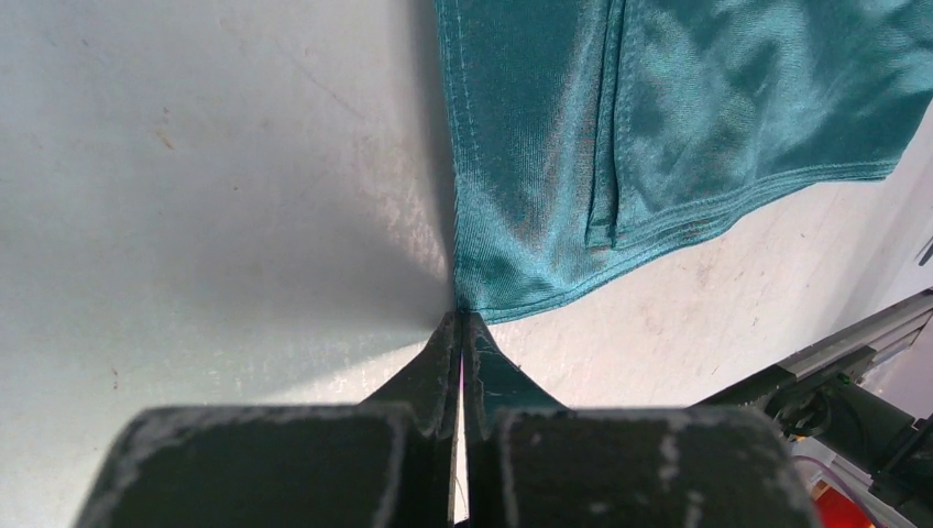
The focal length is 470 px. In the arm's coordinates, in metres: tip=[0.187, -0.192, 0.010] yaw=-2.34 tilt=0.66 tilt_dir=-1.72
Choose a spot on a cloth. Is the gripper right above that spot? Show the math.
Cloth: at (649, 114)
Spot straight below the gripper: (457, 316)
Error right in the image ≈ 0.073 m
Error up in the image ≈ 0.055 m
Image right, in the arm's axes = (cos(yaw), sin(yaw)) = (cos(-2.34), sin(-2.34)) = (-0.696, -0.718)
Image up, in the arm's axes = (-sin(yaw), cos(yaw)) = (0.718, -0.696)
Move = error right · image right + error up · image up = 0.073 · (-0.696, -0.718) + 0.055 · (0.718, -0.696) = (-0.011, -0.091) m
New position = tip + move = (0.187, -0.192) + (-0.011, -0.091) = (0.176, -0.283) m
Distance to move = √((-0.011)² + (-0.091)²) = 0.092 m
Lined up (within 0.02 m)? 0.092 ≥ 0.02, so no
